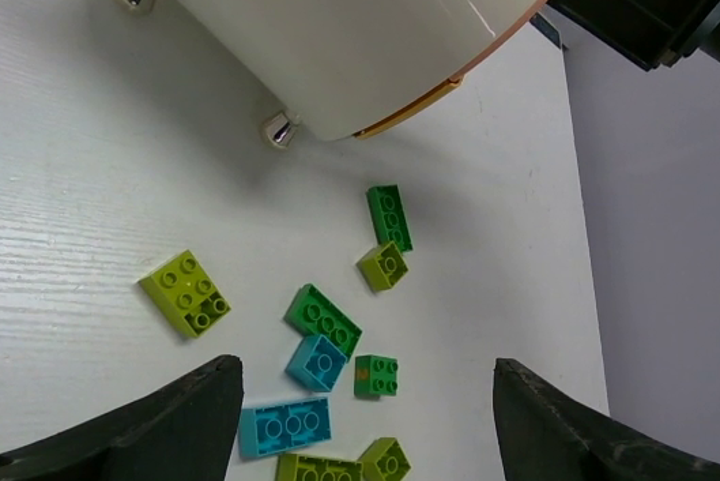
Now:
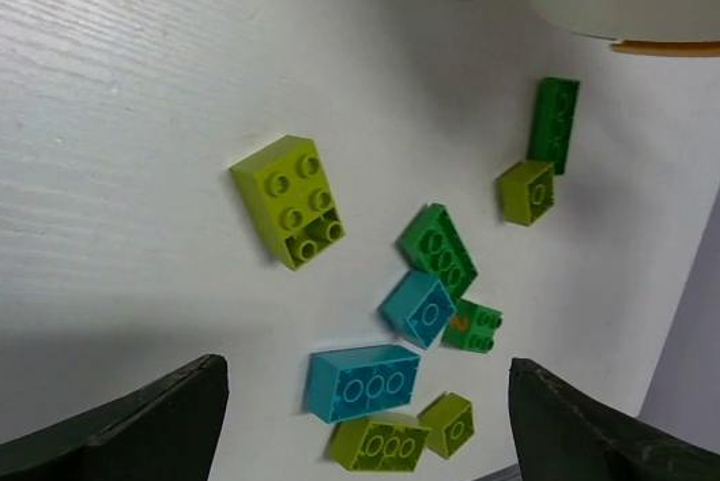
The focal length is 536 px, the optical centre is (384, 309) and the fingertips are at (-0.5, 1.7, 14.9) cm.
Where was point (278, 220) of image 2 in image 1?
[176, 303]
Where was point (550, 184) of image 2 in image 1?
[399, 256]
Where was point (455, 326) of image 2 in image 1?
[359, 377]
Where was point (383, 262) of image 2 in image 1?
[279, 335]
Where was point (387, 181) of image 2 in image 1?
[263, 276]
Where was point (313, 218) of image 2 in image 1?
[202, 299]
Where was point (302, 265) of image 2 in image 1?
[202, 332]
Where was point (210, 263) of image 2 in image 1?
[136, 347]
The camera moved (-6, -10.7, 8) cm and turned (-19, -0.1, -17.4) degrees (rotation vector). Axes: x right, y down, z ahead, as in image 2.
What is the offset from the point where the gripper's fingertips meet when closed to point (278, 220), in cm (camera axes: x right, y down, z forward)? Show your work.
Same point in image 1: (176, 303)
Lens distortion: small
Corrected for the turn = (176, 303) rotated by (19, 0.1, 17.4) degrees = (201, 51)
Parallax in y = 51 − 220 = -169 px
Pixels from centre = 51 − 309 = -258 px
Depth = (focal length × move down − pixels from centre × move ahead) / parallax = (536 × (-10.7) − (-258) × 8) / (-169) = (-5735.2 − (-2064)) / (-169) = -3671.2 / (-169) = 21.7 cm
Right of the camera = (x − centre x) × depth / focal length = (278 − 384) × 21.7 / 536 = -4.3 cm
Down from the camera = (y − centre y) × depth / focal length = (220 − 309) × 21.7 / 536 = -3.6 cm
From the fingertips = (right, down, depth) − fingertips = (-4.3, -3.6, 21.7) − (-0.5, 1.7, 14.9) = (-3.8, -5.3, 6.8) cm
Would the fingertips close on that exact spot? no
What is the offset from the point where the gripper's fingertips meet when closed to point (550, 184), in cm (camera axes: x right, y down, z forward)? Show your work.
Same point in image 1: (399, 256)
Lens distortion: small
Corrected for the turn = (399, 256) rotated by (19, 0.1, 17.4) degrees = (447, 74)
Parallax in y = 74 − 184 = -110 px
Pixels from centre = 74 − 309 = -235 px
Depth = (focal length × move down − pixels from centre × move ahead) / parallax = (536 × (-10.7) − (-235) × 8) / (-110) = (-5735.2 − (-1880)) / (-110) = -3855.2 / (-110) = 35.0 cm
Right of the camera = (x − centre x) × depth / focal length = (550 − 384) × 35.0 / 536 = 10.8 cm
Down from the camera = (y − centre y) × depth / focal length = (184 − 309) × 35.0 / 536 = -8.2 cm
From the fingertips = (right, down, depth) − fingertips = (10.8, -8.2, 35.0) − (-0.5, 1.7, 14.9) = (11.3, -9.9, 20.1) cm
Would the fingertips close on that exact spot? no
